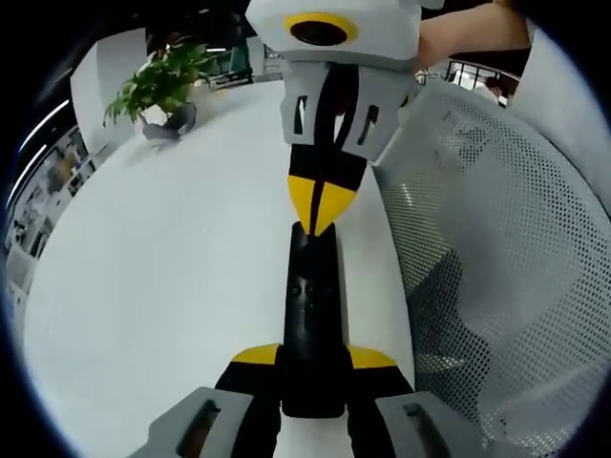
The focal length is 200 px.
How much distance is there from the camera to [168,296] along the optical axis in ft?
0.471

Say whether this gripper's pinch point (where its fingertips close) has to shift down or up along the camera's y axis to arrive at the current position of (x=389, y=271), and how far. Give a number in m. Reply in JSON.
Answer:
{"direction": "up", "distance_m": 0.029}

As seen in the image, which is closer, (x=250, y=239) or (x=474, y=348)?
(x=474, y=348)

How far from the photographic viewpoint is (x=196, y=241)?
180 mm

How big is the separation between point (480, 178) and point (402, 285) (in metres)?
0.115

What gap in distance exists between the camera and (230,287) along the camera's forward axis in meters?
0.152

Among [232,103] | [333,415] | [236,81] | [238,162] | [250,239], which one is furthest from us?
[236,81]

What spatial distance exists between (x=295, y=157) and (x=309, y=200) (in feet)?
0.102

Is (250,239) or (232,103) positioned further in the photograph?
(232,103)

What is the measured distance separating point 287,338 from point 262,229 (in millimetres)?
107

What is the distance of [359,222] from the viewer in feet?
0.631

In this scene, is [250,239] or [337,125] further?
[337,125]

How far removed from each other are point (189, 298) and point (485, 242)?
24.2 centimetres

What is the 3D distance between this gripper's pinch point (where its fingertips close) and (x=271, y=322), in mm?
32

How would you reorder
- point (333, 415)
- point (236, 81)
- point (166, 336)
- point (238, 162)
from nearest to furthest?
point (333, 415), point (166, 336), point (238, 162), point (236, 81)

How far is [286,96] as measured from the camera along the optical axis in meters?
0.103

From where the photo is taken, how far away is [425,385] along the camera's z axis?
0.353 ft

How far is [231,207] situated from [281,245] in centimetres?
8.3

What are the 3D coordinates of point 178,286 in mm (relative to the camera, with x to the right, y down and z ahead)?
(-125, 37, 150)

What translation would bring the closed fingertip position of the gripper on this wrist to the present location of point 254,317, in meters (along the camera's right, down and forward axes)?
(-0.043, 0.002, 0.014)

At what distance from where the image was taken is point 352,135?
104mm

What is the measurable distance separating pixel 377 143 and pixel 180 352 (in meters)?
0.201

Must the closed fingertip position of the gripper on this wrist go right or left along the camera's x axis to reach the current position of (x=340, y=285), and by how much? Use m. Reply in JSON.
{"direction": "right", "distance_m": 0.021}

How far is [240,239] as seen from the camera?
18.1 centimetres

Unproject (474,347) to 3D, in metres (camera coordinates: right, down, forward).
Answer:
(0.111, 0.071, 0.095)

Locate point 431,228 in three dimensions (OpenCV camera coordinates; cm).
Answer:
(10.5, -1.6, 16.3)

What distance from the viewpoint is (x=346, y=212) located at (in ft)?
0.659
